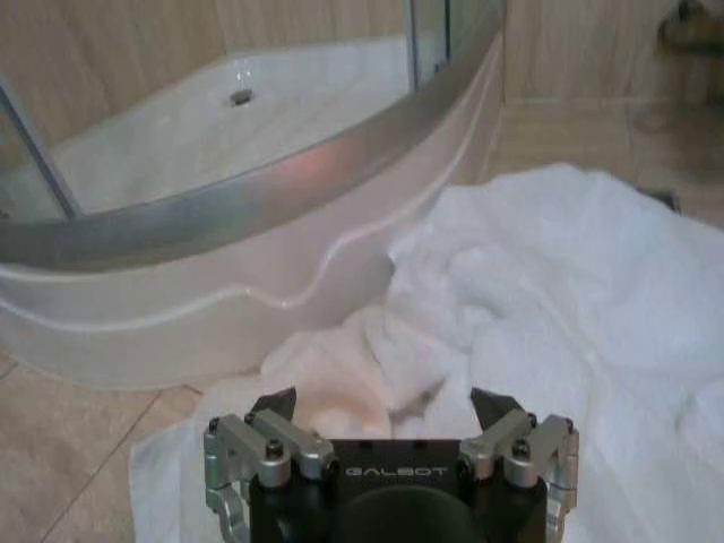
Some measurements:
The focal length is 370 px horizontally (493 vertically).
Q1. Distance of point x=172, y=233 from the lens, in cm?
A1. 35.6 centimeters

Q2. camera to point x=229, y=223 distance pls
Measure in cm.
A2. 35.9 centimeters

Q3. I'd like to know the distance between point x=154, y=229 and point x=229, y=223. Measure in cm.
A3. 7.1 centimeters

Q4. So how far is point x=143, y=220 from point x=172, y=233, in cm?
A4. 2.9 centimeters

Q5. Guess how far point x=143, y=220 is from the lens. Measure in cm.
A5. 35.4 centimeters

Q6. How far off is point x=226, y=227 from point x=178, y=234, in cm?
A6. 4.7 centimeters

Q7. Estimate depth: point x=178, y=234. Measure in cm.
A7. 35.6 centimeters

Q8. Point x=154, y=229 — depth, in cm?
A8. 35.4 centimeters

